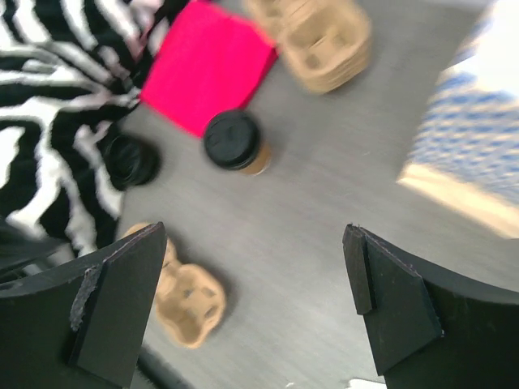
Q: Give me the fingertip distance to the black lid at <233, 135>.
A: approx. 29.2 cm
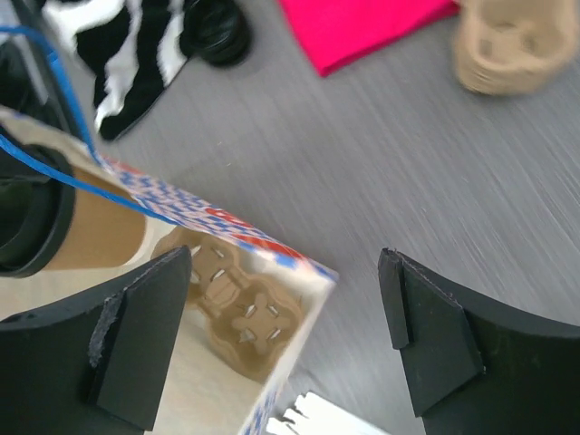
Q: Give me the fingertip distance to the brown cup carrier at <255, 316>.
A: approx. 31.4 cm
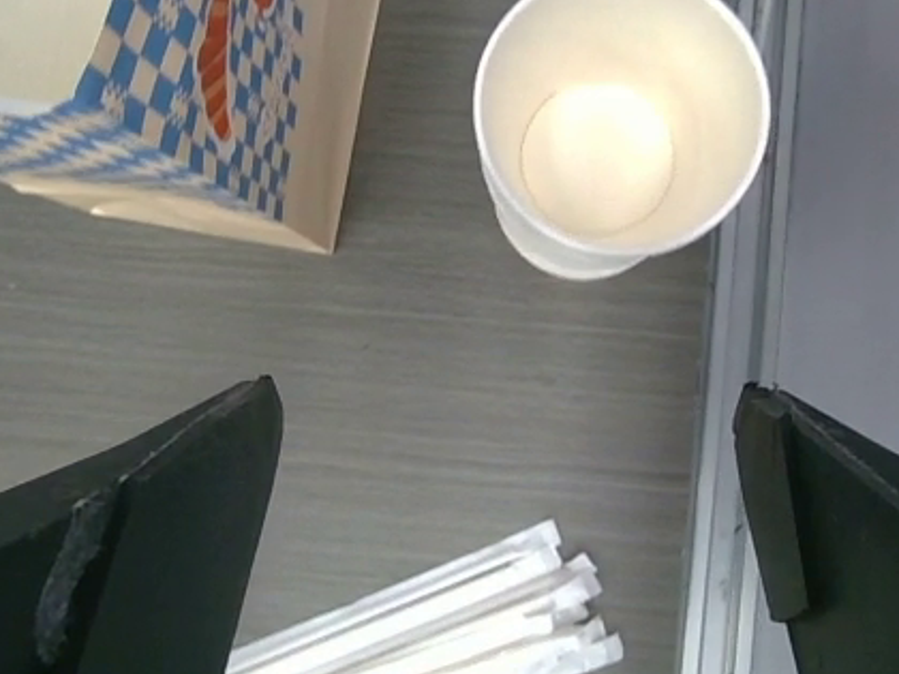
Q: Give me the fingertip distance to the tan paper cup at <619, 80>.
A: approx. 19.8 cm
